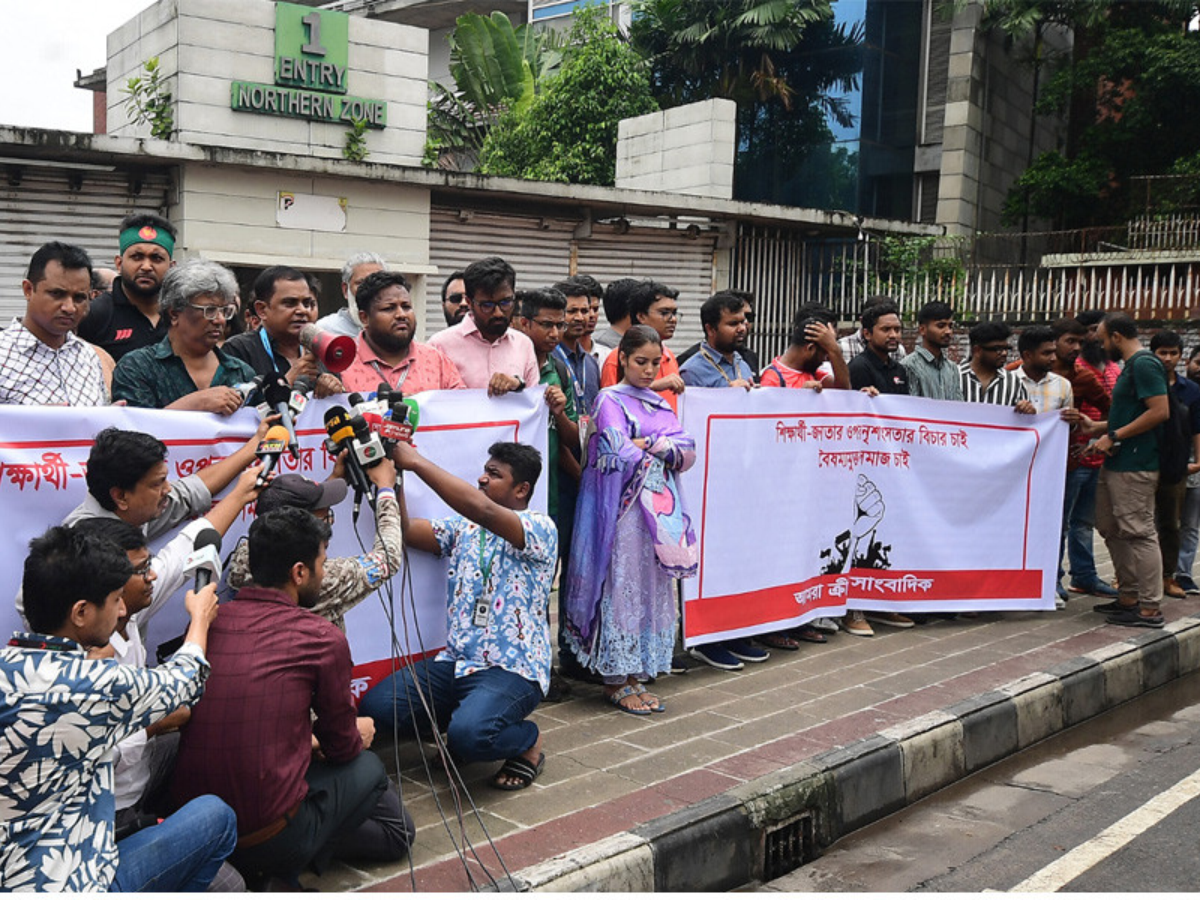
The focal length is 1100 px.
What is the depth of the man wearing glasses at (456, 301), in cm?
624.6
